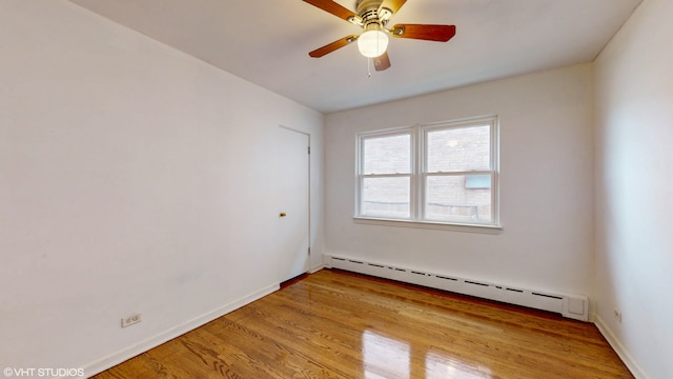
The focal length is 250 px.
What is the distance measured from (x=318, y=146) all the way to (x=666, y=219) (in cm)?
351

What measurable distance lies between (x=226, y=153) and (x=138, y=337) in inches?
68.8

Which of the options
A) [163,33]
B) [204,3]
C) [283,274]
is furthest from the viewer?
[283,274]

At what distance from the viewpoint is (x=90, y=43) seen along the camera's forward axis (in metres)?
1.78

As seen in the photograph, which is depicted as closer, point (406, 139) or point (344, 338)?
point (344, 338)

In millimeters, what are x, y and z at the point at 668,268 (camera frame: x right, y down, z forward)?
(1920, 459, 1474)

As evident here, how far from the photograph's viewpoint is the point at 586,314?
8.07 feet

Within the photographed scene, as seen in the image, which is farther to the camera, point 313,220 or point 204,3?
point 313,220

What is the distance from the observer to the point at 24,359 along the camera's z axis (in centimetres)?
153

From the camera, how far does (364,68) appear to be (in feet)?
8.56

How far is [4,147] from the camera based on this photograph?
1.47 m

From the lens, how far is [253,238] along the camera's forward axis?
3012 mm

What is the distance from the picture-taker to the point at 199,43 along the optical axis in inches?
85.4

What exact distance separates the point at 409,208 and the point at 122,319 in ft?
10.4

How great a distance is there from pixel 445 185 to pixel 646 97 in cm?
181

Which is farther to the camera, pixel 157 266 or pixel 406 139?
pixel 406 139

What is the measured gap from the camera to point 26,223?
5.05ft

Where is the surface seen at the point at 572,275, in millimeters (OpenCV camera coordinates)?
(2361, 857, 2547)

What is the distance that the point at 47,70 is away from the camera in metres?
1.61

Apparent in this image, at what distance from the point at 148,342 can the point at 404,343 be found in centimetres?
209

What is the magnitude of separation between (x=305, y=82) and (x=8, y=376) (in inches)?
124

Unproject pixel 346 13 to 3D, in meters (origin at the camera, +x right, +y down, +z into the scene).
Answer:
(0.06, -1.03, 1.49)

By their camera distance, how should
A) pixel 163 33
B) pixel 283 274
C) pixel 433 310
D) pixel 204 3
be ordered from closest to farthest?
pixel 204 3, pixel 163 33, pixel 433 310, pixel 283 274
